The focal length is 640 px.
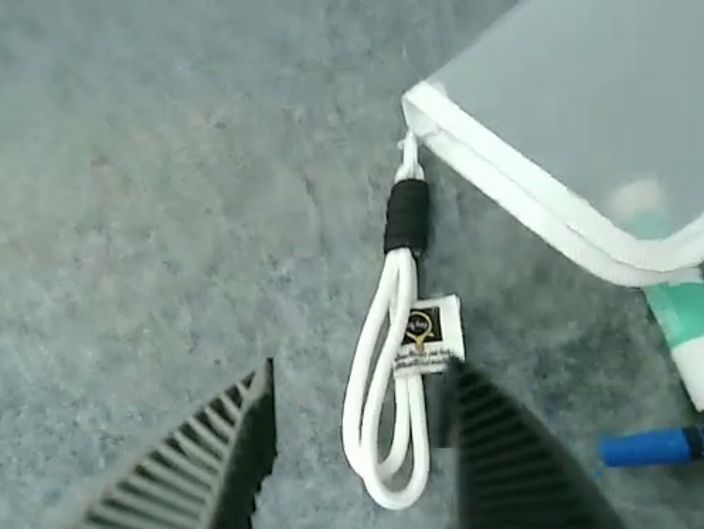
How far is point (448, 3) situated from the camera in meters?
0.28

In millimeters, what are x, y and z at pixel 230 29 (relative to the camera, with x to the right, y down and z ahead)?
(-57, -109, 298)

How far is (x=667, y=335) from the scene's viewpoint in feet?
0.71

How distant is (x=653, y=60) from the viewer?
252 mm

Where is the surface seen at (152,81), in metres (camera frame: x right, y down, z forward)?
(-0.094, -0.086, 0.300)

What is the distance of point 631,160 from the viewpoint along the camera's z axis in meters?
0.24

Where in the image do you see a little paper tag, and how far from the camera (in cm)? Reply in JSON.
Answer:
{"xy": [432, 336], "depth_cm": 23.8}

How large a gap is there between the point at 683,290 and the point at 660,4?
11.9 centimetres

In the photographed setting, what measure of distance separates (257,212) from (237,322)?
0.156ft

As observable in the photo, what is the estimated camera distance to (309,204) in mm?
266

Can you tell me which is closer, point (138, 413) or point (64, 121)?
point (138, 413)

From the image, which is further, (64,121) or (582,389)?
(64,121)

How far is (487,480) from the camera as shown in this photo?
89 mm

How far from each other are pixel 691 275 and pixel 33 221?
271mm

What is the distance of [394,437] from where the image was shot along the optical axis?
23.5 cm

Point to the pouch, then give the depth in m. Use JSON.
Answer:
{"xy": [622, 81], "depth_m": 0.252}

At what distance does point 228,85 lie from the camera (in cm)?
29.0

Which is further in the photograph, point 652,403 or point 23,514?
point 23,514

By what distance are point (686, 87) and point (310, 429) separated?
192 mm
